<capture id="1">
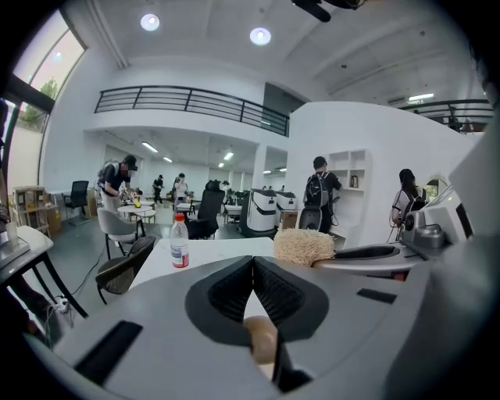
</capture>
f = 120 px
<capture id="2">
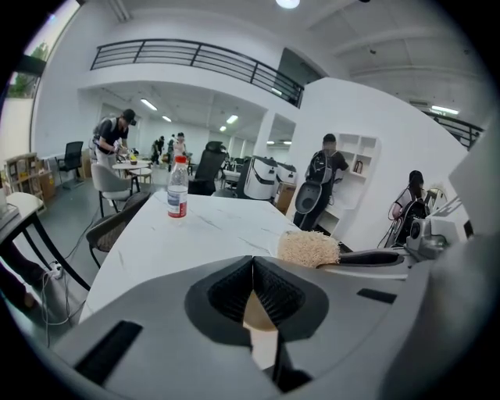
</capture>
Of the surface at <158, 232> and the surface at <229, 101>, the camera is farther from the surface at <229, 101>.
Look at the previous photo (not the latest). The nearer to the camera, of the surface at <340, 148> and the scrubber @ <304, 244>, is the scrubber @ <304, 244>.
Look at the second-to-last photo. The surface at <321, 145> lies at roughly 2.27 m from the camera.
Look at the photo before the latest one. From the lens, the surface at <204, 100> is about 2.50 m away.
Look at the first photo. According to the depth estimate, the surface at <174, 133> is 2.91 m from the camera.
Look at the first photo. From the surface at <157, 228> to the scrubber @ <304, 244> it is 3.19 m.
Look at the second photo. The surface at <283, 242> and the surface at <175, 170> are 0.33 m apart.
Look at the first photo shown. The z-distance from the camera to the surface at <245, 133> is 2.93 m.
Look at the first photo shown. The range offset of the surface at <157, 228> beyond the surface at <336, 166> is 0.35 m.
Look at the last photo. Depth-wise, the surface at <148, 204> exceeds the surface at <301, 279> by 0.34 m.
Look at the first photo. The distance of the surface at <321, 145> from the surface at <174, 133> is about 3.98 m.
